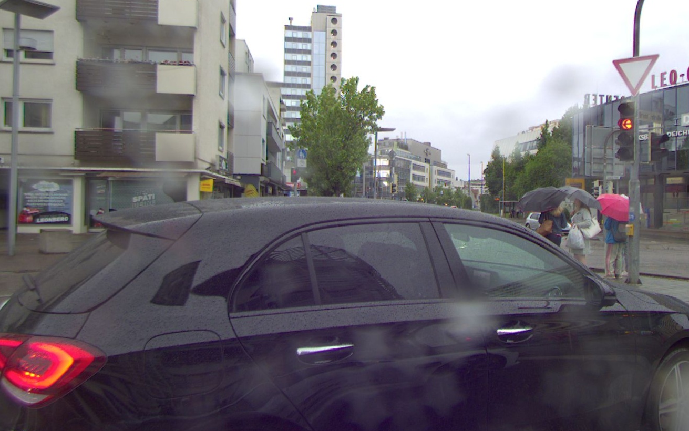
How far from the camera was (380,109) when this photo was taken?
32.0 metres

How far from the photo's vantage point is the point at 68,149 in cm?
2226

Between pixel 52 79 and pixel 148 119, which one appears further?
pixel 148 119

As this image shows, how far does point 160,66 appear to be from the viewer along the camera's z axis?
2200 cm

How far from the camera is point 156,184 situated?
2259 cm

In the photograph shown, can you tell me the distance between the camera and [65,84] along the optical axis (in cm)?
2214

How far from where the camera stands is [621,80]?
9.54 meters

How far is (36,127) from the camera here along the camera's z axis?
22.3 m

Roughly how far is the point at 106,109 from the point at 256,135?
32.4 feet

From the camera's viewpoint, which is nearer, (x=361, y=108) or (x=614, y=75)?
(x=614, y=75)

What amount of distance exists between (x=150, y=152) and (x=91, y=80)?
361 cm

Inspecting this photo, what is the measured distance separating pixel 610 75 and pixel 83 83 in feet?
66.2

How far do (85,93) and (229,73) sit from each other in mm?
10169

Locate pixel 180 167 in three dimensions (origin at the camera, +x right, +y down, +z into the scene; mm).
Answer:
(-6971, -1972, 22531)

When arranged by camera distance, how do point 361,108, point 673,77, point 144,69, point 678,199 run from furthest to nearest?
point 678,199 → point 361,108 → point 144,69 → point 673,77

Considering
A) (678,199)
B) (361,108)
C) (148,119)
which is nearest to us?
(148,119)

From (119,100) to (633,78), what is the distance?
21.3 metres

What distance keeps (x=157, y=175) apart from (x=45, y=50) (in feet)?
34.7

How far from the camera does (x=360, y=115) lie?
104 feet

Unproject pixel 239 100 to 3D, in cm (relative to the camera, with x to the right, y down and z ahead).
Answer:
(-644, -687, 3237)

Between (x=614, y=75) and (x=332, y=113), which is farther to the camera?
(x=332, y=113)

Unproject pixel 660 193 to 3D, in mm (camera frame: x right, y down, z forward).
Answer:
(31351, -2079, 49175)

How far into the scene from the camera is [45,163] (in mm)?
21889
